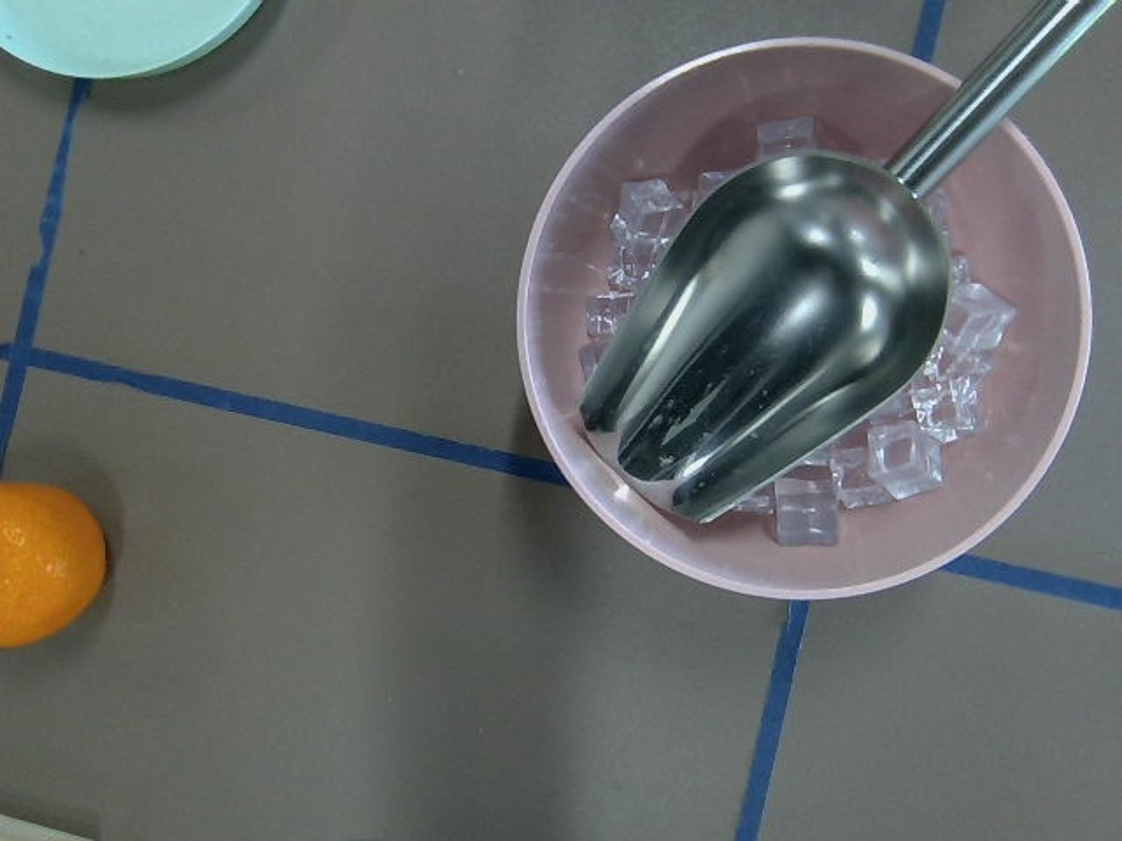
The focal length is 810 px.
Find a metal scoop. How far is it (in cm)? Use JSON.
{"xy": [793, 307], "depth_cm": 28.9}
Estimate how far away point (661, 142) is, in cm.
32.8
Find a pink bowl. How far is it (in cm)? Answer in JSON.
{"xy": [684, 127], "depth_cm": 32.6}
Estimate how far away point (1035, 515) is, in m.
0.374
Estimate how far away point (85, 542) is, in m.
0.382
